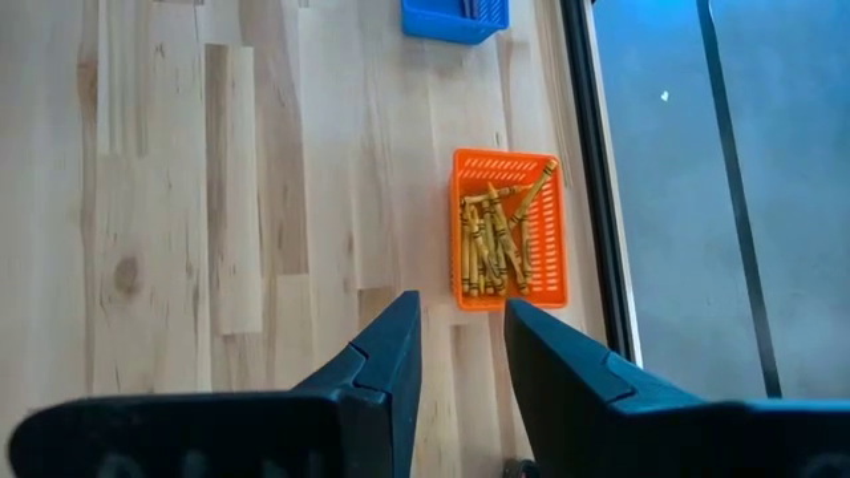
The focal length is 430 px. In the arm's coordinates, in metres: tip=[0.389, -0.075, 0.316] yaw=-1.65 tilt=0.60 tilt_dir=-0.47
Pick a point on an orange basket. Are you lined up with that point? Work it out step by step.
Orange basket: at (502, 167)
Spot straight below the gripper: (357, 320)
Error right in the picture ~ 0.136 m
Error up in the picture ~ 0.152 m
Picture right, in the arm's axes = (cos(yaw), sin(yaw)) = (cos(-1.65), sin(-1.65)) = (-0.079, -0.997)
Picture up, in the arm's axes = (-sin(yaw), cos(yaw)) = (0.997, -0.079)
Move = error right * picture right + error up * picture up = 0.136 * (-0.079, -0.997) + 0.152 * (0.997, -0.079) = (0.141, -0.148) m
Target = tip + move = (0.389, -0.075) + (0.141, -0.148) = (0.530, -0.223) m
Distance to move = sqrt(0.141**2 + (-0.148)**2) = 0.204 m
Lined up (within 0.02 m)? 0.204 >= 0.02, so no
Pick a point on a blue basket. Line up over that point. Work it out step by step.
Blue basket: at (434, 20)
Spot straight below the gripper: (357, 320)
Error right in the picture ~ 0.064 m
Error up in the picture ~ 0.303 m
Picture right, in the arm's axes = (cos(yaw), sin(yaw)) = (cos(-1.65), sin(-1.65)) = (-0.079, -0.997)
Picture up, in the arm's axes = (-sin(yaw), cos(yaw)) = (0.997, -0.079)
Move = error right * picture right + error up * picture up = 0.064 * (-0.079, -0.997) + 0.303 * (0.997, -0.079) = (0.297, -0.088) m
Target = tip + move = (0.389, -0.075) + (0.297, -0.088) = (0.686, -0.163) m
Distance to move = sqrt(0.297**2 + (-0.088)**2) = 0.310 m
Lined up to begin with (within 0.02 m)? 0.310 >= 0.02, so no
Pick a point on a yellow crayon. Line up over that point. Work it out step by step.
Yellow crayon: at (550, 166)
Spot straight below the gripper: (357, 320)
Error right in the picture ~ 0.181 m
Error up in the picture ~ 0.152 m
Picture right, in the arm's axes = (cos(yaw), sin(yaw)) = (cos(-1.65), sin(-1.65)) = (-0.079, -0.997)
Picture up, in the arm's axes = (-sin(yaw), cos(yaw)) = (0.997, -0.079)
Move = error right * picture right + error up * picture up = 0.181 * (-0.079, -0.997) + 0.152 * (0.997, -0.079) = (0.137, -0.192) m
Target = tip + move = (0.389, -0.075) + (0.137, -0.192) = (0.526, -0.267) m
Distance to move = sqrt(0.137**2 + (-0.192)**2) = 0.236 m
Lined up to begin with (within 0.02 m)? 0.236 >= 0.02, so no
